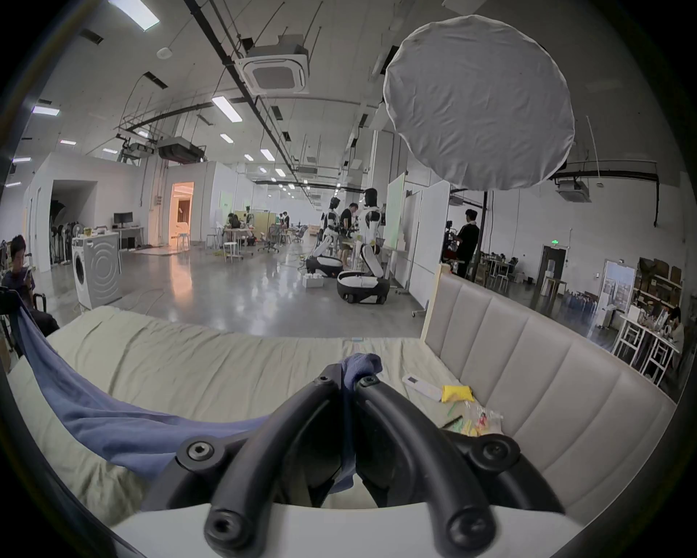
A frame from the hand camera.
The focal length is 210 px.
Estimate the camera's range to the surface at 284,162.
~22.1 ft.
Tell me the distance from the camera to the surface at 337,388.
~0.3 ft.
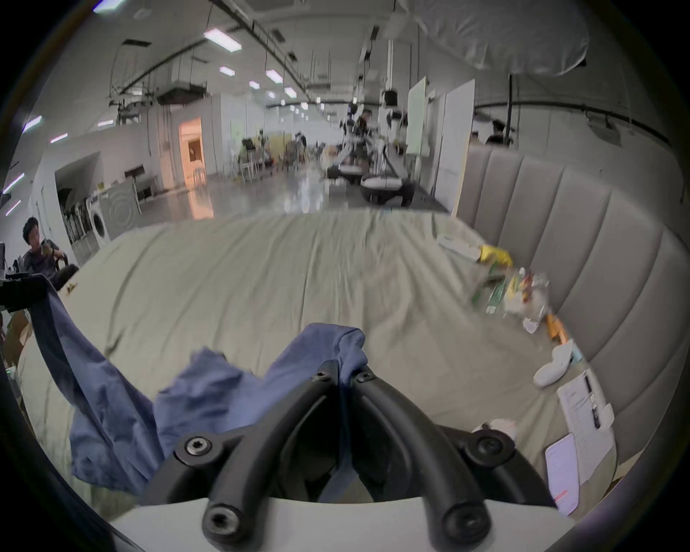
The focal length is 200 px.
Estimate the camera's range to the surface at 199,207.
~9.9 ft.
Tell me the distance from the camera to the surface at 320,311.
~1.2 ft.
